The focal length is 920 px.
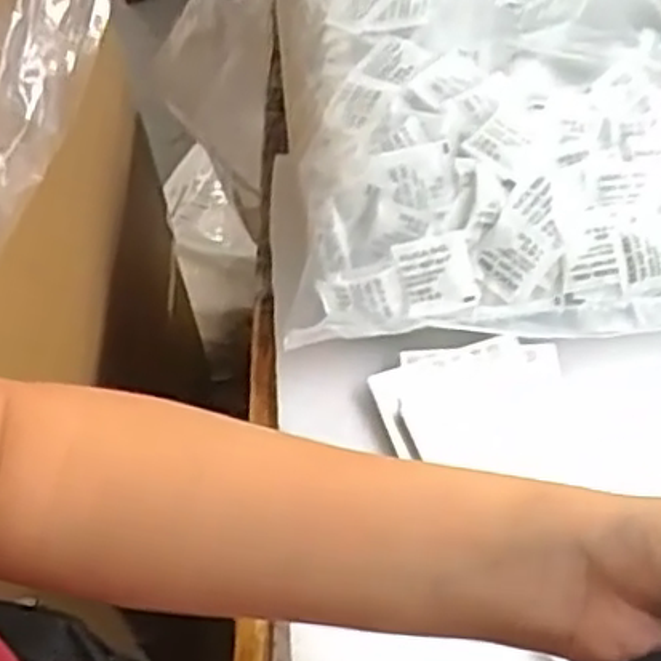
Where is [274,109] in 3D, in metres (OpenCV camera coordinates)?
(-0.038, -0.158, 0.695)

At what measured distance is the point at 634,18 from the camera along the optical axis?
1.893 feet

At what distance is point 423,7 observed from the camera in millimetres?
590

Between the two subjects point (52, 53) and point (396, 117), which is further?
point (396, 117)

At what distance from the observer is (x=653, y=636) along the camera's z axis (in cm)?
25.7

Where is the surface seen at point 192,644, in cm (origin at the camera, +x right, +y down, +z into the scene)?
(-10.6, 24.5, 71.9)

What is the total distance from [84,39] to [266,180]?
217 mm

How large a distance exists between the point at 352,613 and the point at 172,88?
1022 millimetres

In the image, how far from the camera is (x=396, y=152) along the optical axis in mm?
530

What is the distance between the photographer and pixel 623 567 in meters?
0.255

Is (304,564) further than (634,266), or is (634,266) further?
(634,266)

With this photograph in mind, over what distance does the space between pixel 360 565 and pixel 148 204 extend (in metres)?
0.810

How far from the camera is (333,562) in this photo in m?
0.296

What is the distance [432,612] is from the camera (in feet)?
0.944

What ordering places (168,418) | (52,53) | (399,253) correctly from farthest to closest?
(399,253) → (52,53) → (168,418)

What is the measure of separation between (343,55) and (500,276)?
0.184m

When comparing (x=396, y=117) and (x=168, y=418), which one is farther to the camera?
(x=396, y=117)

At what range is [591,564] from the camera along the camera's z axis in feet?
0.858

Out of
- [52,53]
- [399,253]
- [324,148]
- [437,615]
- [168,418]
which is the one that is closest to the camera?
[437,615]

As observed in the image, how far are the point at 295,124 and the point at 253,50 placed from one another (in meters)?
0.761

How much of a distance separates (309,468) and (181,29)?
3.412 ft

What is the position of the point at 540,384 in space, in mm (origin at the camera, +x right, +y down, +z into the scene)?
(122, 32, 524)

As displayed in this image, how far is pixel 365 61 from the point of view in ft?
1.892
